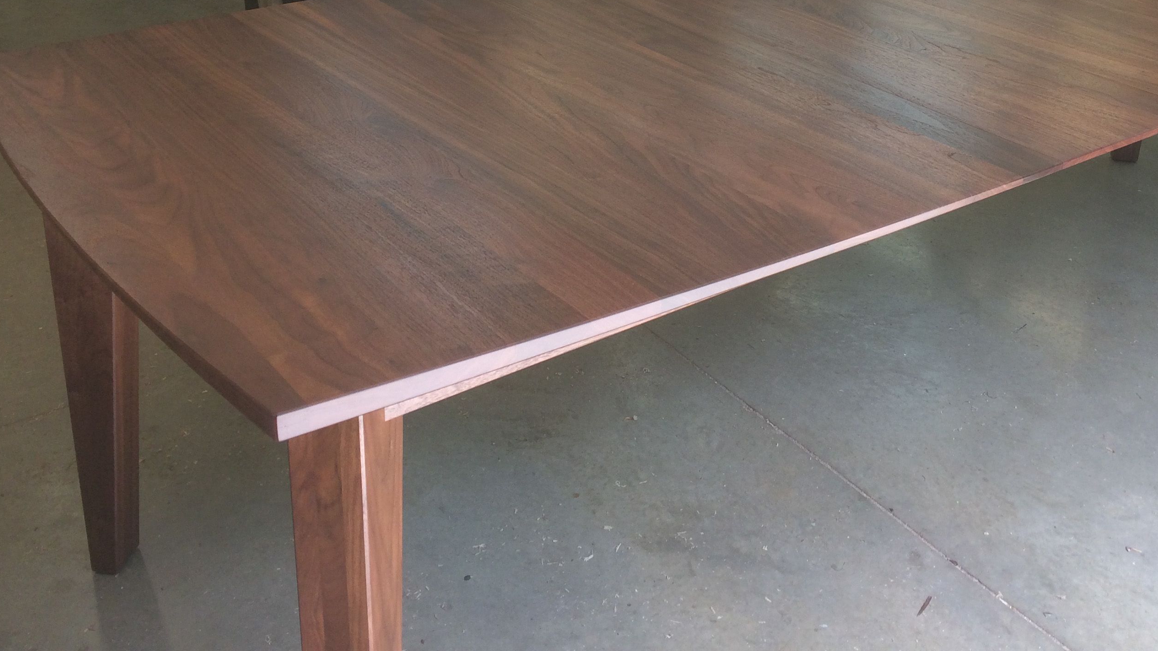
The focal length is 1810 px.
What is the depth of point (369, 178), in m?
2.665
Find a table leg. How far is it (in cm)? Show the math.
Position in the image: (100, 398)
Endpoints: (48, 218), (123, 566)
Size in the image = sqrt((123 - 48)**2 + (566 - 218)**2) = 356 px
Actual size ~ 58.2 cm
Depth = focal length * actual size / size in the image = 1810 * 58.2 / 356 = 295.9 cm
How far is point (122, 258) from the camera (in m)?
2.478
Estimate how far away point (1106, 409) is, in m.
3.535
